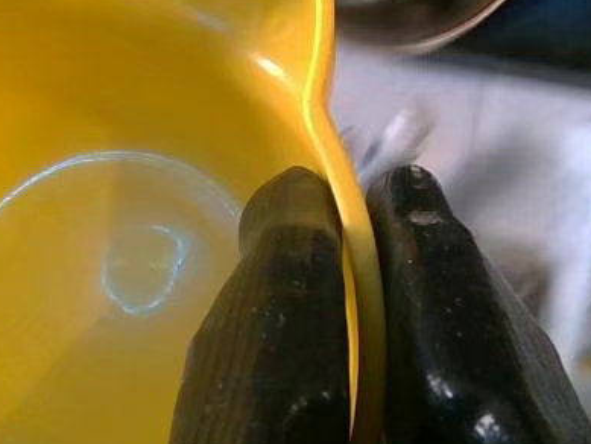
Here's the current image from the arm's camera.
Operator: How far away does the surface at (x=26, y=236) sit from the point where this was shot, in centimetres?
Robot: About 14.2 centimetres from the camera.
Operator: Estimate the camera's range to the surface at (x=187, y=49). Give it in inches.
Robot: I'd say 4.9 inches.
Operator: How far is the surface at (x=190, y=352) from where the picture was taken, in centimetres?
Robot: It's about 6.6 centimetres away.
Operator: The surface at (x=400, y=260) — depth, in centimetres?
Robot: 7.1 centimetres.
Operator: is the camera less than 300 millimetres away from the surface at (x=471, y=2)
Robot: no
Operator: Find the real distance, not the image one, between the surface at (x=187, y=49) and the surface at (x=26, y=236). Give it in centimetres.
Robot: My estimate is 5.9 centimetres.
